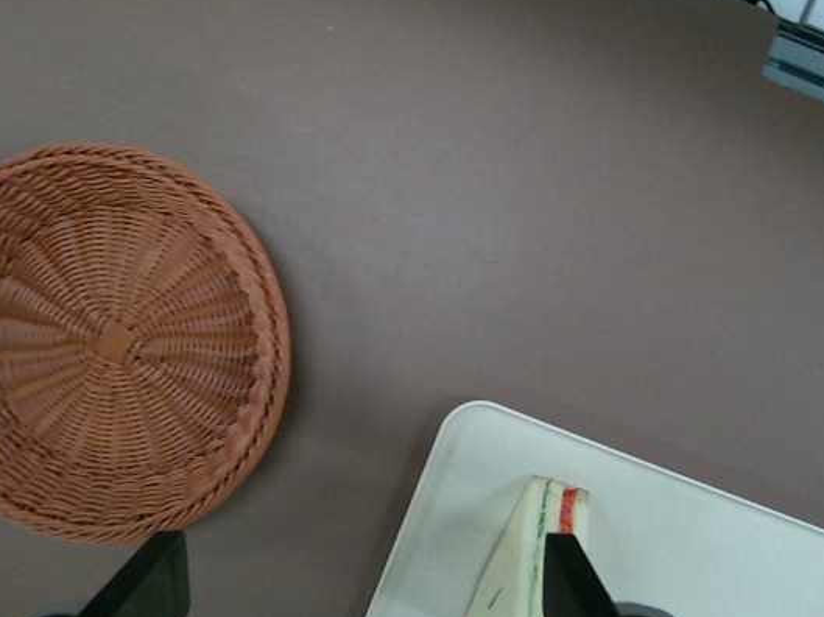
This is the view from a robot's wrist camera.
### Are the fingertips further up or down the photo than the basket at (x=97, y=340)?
down

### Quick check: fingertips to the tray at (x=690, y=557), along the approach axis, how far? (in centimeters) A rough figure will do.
31 cm

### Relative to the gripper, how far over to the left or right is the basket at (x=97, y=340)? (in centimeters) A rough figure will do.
left by 24 cm

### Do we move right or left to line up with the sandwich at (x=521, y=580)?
right

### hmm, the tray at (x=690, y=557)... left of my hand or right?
right

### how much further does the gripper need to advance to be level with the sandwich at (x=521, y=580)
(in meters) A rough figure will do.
0.24 m

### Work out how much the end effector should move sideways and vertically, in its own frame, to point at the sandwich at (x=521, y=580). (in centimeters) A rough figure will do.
right by 9 cm, down by 16 cm

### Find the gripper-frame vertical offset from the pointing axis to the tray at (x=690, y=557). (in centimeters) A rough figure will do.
down by 18 cm

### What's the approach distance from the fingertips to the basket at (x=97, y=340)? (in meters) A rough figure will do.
0.32 m

